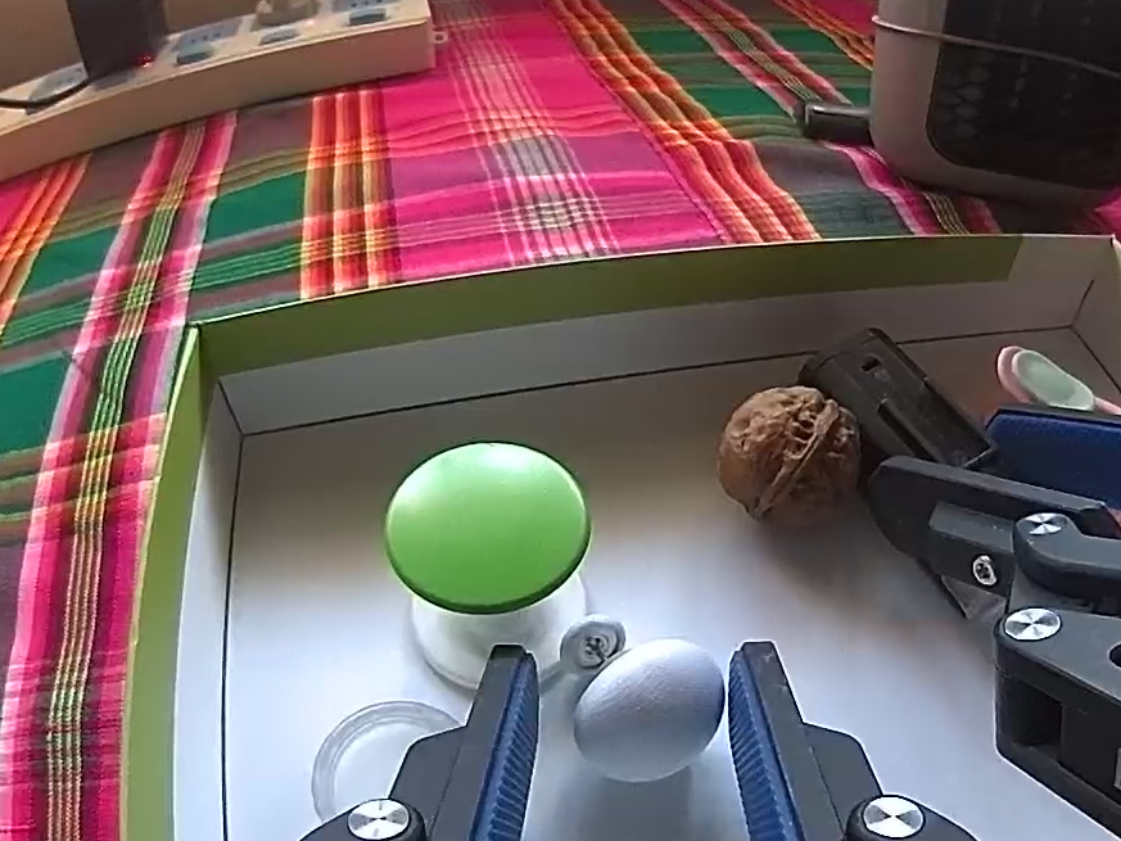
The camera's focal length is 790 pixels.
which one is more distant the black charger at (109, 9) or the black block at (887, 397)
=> The black charger
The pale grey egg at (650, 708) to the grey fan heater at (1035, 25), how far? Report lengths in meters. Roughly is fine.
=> About 0.25 meters
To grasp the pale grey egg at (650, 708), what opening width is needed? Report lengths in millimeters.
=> About 25 millimeters
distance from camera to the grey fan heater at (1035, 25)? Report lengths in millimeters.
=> About 209 millimeters
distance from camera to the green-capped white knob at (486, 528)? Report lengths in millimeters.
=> About 123 millimeters
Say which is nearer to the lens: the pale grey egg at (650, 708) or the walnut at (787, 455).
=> The pale grey egg
